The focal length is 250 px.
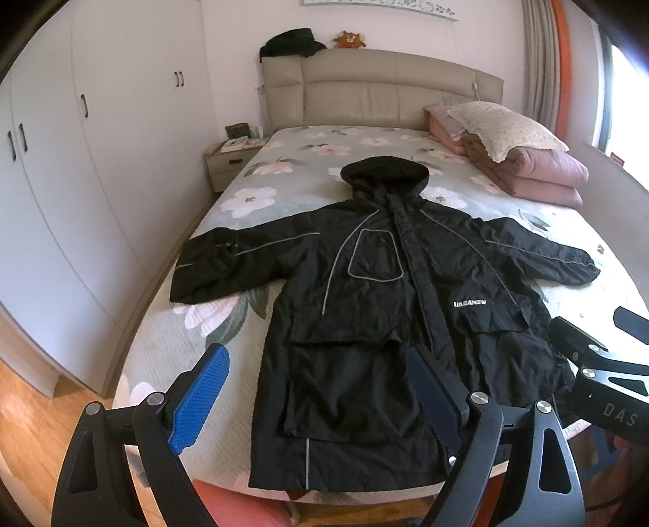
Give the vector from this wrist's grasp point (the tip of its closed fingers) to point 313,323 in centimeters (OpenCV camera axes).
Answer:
(-0.9, 3.8, 24.3)

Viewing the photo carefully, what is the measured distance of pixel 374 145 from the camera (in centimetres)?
113.9

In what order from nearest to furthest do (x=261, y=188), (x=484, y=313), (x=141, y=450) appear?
(x=141, y=450), (x=484, y=313), (x=261, y=188)

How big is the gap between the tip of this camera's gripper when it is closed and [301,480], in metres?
0.22

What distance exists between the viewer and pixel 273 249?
1.596ft

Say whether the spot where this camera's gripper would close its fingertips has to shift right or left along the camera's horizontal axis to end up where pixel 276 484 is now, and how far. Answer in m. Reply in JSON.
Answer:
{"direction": "left", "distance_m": 0.049}

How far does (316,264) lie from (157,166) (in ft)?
4.23

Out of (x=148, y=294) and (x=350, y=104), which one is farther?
(x=350, y=104)

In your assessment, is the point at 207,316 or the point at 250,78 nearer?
the point at 207,316

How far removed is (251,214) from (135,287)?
2.954 ft

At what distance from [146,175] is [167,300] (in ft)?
3.47

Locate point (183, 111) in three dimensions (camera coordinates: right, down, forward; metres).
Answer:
(-0.916, -1.102, 1.225)

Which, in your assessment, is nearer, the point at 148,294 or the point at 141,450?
the point at 141,450

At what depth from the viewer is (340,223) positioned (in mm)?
562

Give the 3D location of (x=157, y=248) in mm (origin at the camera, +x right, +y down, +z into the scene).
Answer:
(-938, -154, 1216)

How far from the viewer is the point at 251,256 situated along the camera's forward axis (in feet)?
1.58

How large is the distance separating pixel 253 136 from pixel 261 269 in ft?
5.74

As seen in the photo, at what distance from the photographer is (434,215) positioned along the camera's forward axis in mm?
582

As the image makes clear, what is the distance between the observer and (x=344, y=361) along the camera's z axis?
1.067 ft

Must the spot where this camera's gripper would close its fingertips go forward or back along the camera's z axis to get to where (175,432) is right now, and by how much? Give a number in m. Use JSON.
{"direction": "back", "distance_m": 0.072}

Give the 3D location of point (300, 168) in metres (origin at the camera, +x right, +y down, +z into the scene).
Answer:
(-0.074, -0.419, 0.909)

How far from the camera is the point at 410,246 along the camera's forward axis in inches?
19.58

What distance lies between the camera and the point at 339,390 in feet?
0.97

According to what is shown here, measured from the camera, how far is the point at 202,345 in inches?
14.62

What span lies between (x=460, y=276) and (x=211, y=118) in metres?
2.04

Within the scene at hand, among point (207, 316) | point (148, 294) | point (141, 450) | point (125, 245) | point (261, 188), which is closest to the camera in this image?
point (141, 450)

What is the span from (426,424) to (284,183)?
2.587 feet
